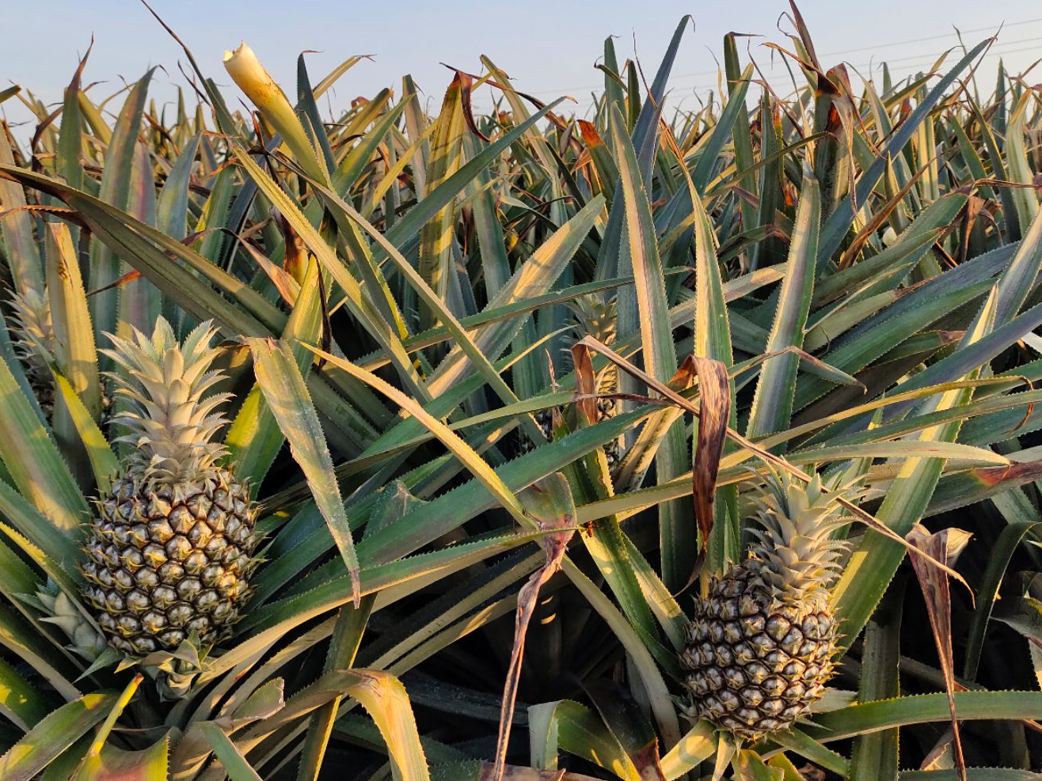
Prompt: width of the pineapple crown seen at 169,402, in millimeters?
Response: 97 millimeters

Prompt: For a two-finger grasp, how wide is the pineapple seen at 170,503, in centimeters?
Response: It's about 12.3 centimeters across.

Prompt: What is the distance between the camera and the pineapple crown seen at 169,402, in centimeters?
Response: The camera is 79.9 centimeters from the pineapple crown seen at 169,402.

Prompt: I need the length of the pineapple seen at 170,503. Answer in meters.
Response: That's around 0.264 meters.

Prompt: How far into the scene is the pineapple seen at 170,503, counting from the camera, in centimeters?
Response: Close to 79.1 centimeters.

